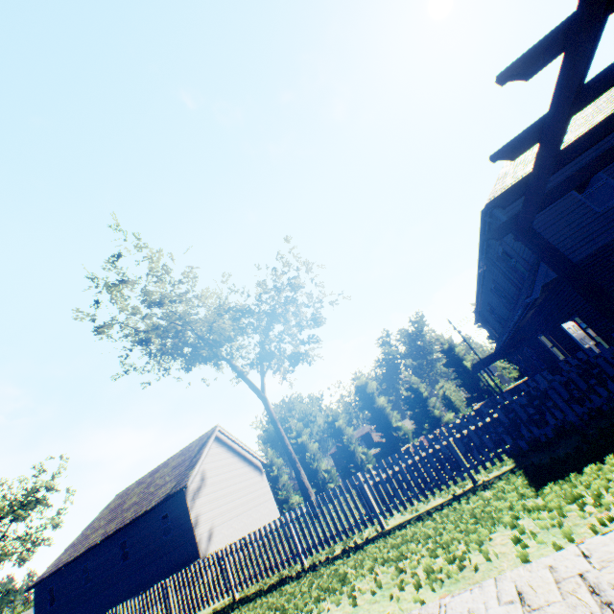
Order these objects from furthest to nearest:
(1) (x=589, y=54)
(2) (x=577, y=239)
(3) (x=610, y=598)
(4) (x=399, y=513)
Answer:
(2) (x=577, y=239)
(4) (x=399, y=513)
(3) (x=610, y=598)
(1) (x=589, y=54)

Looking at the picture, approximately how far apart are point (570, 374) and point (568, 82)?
739cm

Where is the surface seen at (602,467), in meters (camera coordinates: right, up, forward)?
(4.36, -2.37, 4.52)

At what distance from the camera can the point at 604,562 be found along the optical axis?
2645 mm

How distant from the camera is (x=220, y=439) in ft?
96.9

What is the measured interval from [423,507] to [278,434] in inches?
564

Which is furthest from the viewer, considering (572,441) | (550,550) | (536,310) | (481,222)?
(536,310)

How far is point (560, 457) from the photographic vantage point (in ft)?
19.6

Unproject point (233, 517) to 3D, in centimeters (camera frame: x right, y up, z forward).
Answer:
(-608, -1746, 2545)

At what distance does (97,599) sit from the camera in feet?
80.5

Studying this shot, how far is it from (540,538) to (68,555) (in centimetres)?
3961

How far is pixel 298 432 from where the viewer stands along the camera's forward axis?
40406 mm

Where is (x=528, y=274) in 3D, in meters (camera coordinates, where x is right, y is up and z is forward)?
(9.02, 1.31, 12.52)

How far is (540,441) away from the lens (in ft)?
25.7

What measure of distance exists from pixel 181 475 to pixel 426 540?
25279 mm

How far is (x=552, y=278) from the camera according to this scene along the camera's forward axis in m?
10.5

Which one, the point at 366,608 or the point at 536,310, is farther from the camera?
the point at 536,310

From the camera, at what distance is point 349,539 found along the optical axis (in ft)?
29.0

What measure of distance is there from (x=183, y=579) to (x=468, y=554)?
1052 centimetres

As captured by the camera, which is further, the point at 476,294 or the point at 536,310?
the point at 476,294

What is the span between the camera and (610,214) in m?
10.1

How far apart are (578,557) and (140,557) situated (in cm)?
3092

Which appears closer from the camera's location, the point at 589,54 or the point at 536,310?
the point at 589,54
